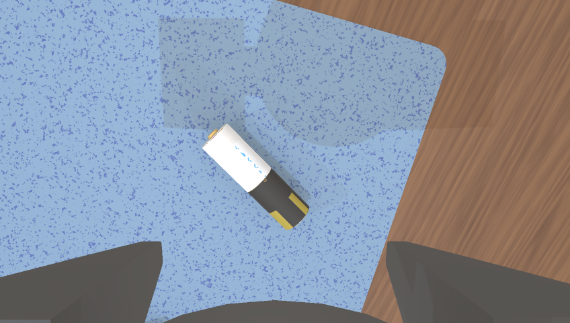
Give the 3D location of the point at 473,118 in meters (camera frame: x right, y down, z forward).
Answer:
(0.081, -0.018, 0.180)

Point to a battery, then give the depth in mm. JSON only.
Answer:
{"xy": [255, 176], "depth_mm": 167}

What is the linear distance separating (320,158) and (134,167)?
0.080 meters

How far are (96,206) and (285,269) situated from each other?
0.291 feet

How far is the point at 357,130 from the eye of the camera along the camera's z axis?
179 mm

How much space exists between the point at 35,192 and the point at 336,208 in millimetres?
131

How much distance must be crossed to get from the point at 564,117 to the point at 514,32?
4.4 centimetres

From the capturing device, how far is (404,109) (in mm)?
177

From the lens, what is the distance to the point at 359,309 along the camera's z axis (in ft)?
0.655

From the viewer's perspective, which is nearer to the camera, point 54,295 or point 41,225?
point 54,295

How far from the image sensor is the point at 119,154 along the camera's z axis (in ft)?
0.582

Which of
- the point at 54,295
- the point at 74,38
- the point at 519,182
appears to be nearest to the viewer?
the point at 54,295

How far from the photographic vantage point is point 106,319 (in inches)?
2.94

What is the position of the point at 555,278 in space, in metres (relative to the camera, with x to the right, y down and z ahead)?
(0.130, 0.056, 0.200)

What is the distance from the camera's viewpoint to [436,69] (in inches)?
6.84

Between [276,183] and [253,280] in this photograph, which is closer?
[276,183]

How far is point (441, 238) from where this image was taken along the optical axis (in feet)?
0.632

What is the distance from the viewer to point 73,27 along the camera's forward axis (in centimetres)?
16.5
